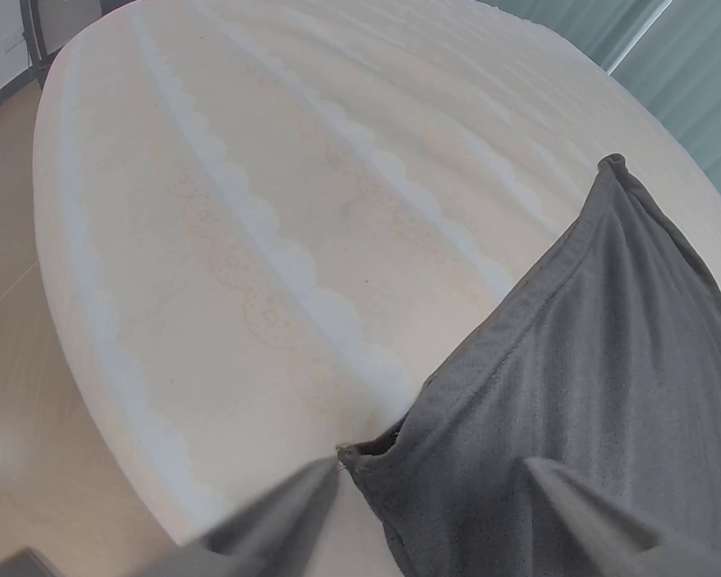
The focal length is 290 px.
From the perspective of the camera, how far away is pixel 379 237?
135 millimetres

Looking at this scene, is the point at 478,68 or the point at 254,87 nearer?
the point at 254,87

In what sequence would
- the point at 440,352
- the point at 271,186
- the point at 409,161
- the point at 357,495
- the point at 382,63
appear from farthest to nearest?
the point at 382,63
the point at 409,161
the point at 271,186
the point at 440,352
the point at 357,495

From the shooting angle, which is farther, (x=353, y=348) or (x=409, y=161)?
(x=409, y=161)

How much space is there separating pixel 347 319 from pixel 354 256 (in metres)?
0.029

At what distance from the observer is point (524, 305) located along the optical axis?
135 millimetres

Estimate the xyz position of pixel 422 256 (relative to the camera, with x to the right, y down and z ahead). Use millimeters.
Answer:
(28, -15, 134)

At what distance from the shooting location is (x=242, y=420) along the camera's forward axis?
0.303 feet

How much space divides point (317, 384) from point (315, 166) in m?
0.108

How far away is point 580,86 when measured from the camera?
40.7cm

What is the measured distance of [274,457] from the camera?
0.088 metres

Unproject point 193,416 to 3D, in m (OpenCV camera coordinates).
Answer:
(-0.059, 0.041, 0.091)

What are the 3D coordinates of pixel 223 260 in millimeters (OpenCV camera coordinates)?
(-56, -12, 118)

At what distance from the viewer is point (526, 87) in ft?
0.966

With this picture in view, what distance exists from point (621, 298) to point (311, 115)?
0.242m

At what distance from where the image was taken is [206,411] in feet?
0.302

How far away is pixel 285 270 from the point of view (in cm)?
12.0

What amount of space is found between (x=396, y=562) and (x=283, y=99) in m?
0.249

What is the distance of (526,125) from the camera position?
23.1 centimetres

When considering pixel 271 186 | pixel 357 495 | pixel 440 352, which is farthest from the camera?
pixel 271 186

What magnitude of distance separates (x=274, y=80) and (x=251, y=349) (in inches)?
7.41

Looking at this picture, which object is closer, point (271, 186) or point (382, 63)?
point (271, 186)

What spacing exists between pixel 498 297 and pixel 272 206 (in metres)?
0.115
